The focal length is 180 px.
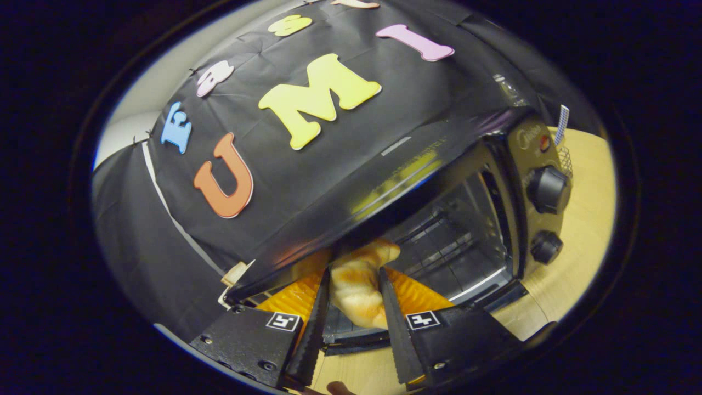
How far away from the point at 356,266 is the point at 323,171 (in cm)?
42.5

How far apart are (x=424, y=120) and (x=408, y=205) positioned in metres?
0.491

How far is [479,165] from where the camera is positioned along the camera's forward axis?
0.259 feet

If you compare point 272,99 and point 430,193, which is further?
point 272,99

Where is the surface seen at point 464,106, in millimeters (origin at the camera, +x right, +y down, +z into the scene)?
(370, -354, 408)

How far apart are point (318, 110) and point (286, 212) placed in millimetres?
388

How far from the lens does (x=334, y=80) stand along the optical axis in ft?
1.432

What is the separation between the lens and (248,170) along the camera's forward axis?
529 millimetres

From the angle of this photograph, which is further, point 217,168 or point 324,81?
point 217,168

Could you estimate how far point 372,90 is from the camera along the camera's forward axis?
1.432ft

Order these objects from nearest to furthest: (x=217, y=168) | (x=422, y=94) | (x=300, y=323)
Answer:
(x=300, y=323) < (x=422, y=94) < (x=217, y=168)

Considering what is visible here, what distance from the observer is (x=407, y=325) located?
61 millimetres

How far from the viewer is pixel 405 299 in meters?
0.091

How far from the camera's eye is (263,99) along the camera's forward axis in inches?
18.05

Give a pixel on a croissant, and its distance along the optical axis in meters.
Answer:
[359, 282], 0.121 meters

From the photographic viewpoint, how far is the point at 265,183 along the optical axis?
535 millimetres

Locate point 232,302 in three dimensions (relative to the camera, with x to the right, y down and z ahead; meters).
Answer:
(-0.122, 0.117, 0.119)

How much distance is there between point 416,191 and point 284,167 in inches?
20.13
